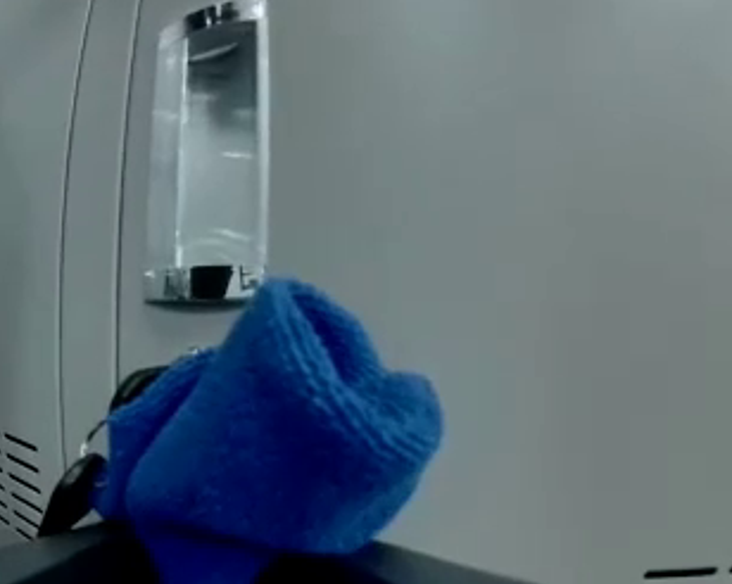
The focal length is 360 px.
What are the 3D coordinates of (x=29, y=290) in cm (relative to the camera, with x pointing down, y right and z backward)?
(-0.5, -13.7, -10.6)

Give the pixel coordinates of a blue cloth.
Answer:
[269, 423]

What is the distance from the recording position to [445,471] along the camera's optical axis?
0.296ft

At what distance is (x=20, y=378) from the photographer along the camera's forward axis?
104 mm

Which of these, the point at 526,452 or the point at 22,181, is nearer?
the point at 526,452

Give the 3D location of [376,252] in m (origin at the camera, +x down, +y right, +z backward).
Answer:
(-0.010, 0.003, -0.096)

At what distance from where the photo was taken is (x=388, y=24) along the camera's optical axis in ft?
0.329

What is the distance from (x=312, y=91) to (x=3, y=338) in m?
0.167

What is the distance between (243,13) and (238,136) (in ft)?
0.160

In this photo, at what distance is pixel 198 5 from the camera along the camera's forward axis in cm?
10.7

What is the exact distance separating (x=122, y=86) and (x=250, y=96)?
5.8 cm

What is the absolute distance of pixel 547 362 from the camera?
0.297 ft

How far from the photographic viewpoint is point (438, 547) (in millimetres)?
88

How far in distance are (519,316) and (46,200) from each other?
172 mm

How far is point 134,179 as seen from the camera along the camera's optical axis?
104 mm

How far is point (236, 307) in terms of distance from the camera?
98 mm

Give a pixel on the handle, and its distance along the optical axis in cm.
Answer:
[207, 155], 10.2 cm
